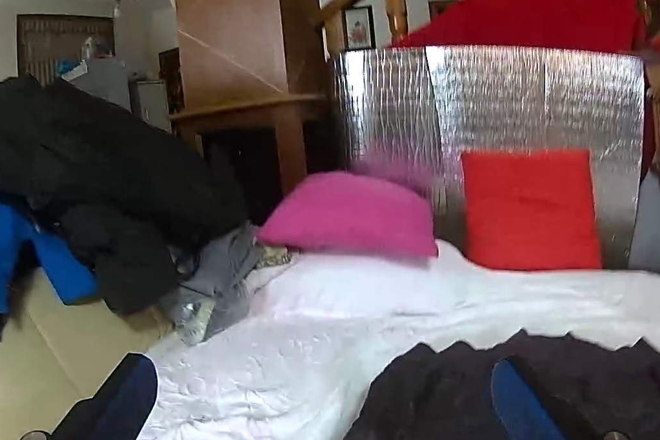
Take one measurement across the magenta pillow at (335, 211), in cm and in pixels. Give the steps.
Real size ≈ 35.6 cm
Edges: (277, 207), (432, 219)
Size in the image = √((432 − 277)² + (219 − 207)²) = 155 px
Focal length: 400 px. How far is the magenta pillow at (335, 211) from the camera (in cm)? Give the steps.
Distance = focal length × real size / size in the image = 400 × 35.6 / 155 = 91.9 cm
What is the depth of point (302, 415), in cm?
52.7
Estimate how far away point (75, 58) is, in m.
3.770
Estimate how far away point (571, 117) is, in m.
0.970
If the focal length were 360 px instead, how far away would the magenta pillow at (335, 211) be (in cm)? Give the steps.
Distance = focal length × real size / size in the image = 360 × 35.6 / 155 = 82.7 cm
